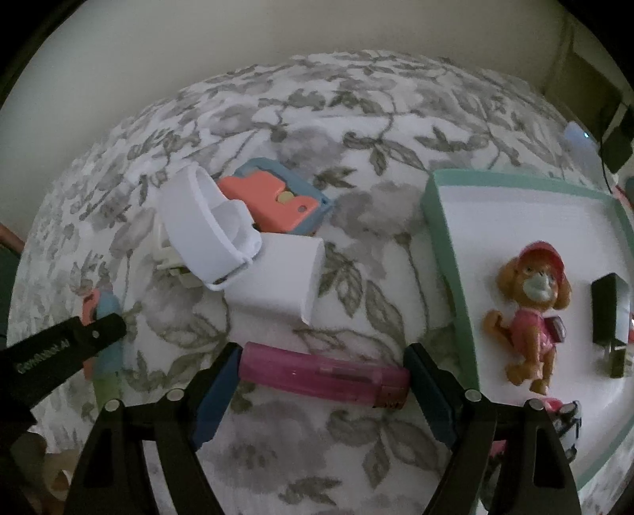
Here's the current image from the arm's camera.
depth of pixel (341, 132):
6.7 inches
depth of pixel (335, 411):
4.5 inches
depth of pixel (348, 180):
6.3 inches
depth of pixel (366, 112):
7.2 inches
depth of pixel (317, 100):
7.9 inches
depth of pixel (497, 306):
4.6 inches
